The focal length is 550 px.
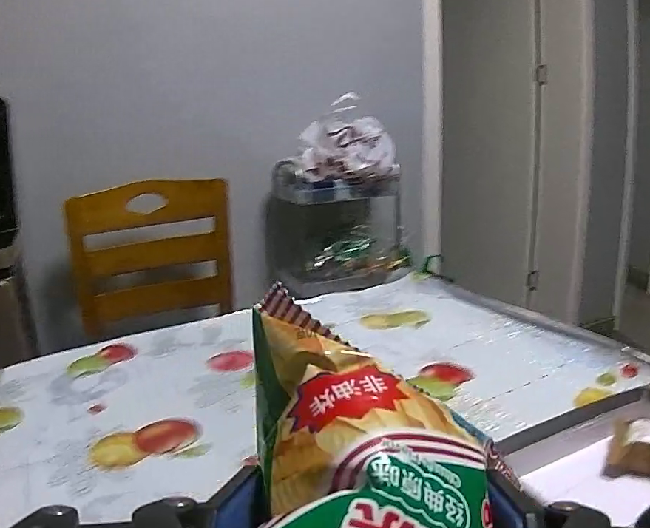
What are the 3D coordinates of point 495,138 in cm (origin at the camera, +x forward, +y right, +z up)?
(264.2, 84.4, 65.1)

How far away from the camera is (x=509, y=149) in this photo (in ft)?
8.501

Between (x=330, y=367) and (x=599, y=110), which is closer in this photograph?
(x=330, y=367)

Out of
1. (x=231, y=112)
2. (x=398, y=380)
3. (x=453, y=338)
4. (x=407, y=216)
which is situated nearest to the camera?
(x=398, y=380)

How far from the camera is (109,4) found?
1317 mm

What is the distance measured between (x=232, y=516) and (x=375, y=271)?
59.62 inches

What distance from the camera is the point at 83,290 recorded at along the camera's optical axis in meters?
1.279

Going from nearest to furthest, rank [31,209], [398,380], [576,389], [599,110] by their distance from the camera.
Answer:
[398,380] < [576,389] < [31,209] < [599,110]

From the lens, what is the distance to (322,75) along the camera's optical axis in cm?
164.2

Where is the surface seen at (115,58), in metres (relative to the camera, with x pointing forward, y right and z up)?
(1.359, -0.572, 0.574)

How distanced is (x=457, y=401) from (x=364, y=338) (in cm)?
18.0

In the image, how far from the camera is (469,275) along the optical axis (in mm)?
2946

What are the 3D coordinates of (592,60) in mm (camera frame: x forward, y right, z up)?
(2175, 1179, 970)

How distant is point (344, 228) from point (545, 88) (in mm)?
1406

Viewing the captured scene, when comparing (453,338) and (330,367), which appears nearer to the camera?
(330,367)

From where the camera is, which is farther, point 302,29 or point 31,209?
point 302,29

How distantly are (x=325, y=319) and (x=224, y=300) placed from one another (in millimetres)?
764

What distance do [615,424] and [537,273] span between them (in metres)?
2.373

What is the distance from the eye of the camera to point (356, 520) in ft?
0.314

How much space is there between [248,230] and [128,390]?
1.122 m

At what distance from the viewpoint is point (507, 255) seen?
2.711m

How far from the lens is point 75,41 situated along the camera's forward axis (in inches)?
51.09

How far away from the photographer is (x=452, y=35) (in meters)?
2.720
